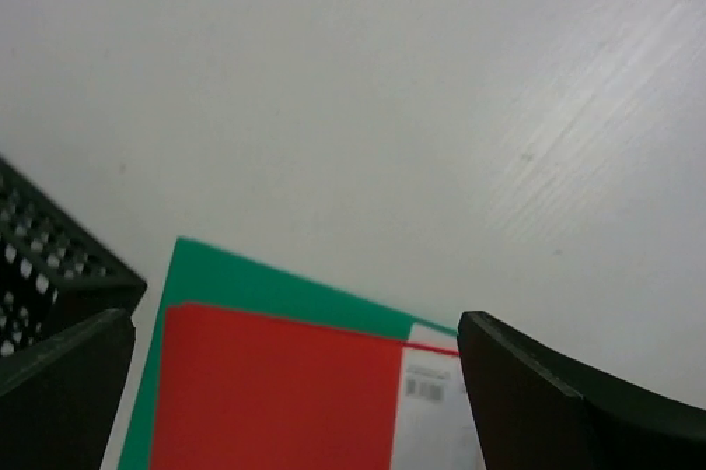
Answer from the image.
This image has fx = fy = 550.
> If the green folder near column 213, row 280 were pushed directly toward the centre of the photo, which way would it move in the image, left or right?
right
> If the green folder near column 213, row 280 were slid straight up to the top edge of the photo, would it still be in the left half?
yes
